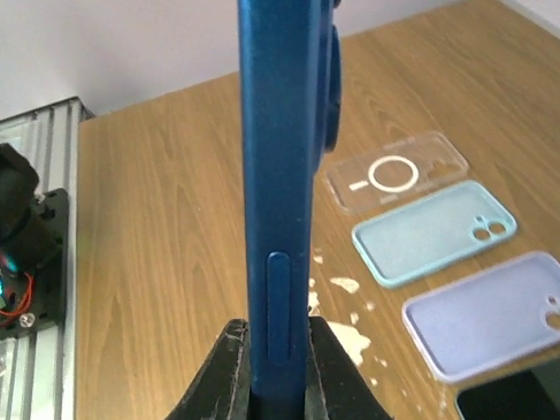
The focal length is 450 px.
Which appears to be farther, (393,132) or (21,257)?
(393,132)

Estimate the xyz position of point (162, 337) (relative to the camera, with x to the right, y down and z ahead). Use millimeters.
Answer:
(-113, 122, 436)

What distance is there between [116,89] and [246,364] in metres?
0.747

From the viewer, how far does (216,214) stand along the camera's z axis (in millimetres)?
524

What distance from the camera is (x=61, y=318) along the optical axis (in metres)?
0.467

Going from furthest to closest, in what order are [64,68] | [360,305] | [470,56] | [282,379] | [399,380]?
[64,68], [470,56], [360,305], [399,380], [282,379]

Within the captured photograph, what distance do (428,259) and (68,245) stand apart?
1.325ft

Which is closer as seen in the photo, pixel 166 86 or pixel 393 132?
pixel 393 132

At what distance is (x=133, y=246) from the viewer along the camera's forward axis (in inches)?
20.20

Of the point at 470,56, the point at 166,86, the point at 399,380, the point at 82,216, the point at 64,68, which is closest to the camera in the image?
the point at 399,380

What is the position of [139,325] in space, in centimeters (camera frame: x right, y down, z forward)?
(-13.9, 11.4, 44.8)

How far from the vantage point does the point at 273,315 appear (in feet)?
0.186

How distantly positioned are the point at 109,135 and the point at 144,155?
0.085 m

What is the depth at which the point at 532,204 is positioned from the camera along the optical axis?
46.2 centimetres

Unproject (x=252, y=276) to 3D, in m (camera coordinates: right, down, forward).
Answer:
(-0.003, 0.008, 0.055)

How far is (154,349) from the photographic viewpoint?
1.410 ft

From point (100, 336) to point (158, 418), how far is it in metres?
0.108

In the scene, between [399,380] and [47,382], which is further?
[47,382]

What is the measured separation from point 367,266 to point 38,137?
0.541m

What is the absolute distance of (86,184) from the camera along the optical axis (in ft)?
1.951

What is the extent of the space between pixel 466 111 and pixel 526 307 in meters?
0.271

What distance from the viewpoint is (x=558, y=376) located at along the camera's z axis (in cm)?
35.2

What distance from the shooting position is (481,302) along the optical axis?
40.2 centimetres
